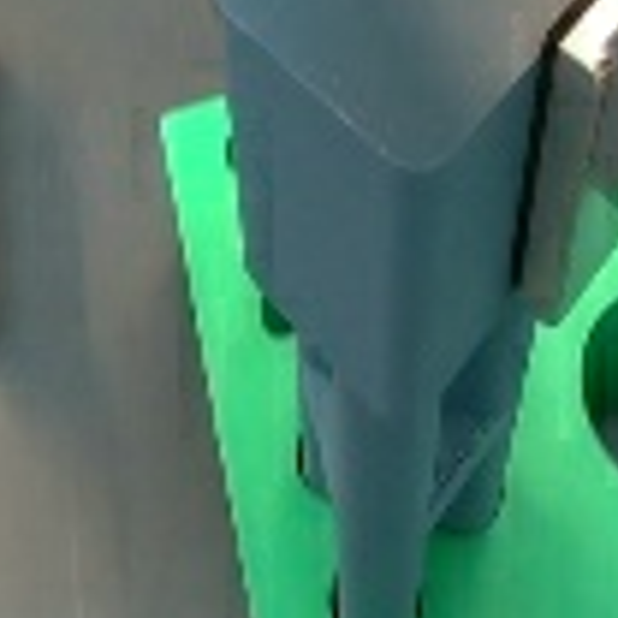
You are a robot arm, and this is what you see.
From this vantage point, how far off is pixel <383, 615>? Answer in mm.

Looks like 196 millimetres.

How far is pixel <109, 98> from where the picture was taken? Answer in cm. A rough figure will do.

Approximately 37 centimetres.

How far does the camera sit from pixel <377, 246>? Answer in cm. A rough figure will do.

12 centimetres.

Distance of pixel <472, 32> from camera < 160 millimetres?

yes

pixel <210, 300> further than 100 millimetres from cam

yes

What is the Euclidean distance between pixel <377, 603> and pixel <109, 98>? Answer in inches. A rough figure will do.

Around 9 inches.

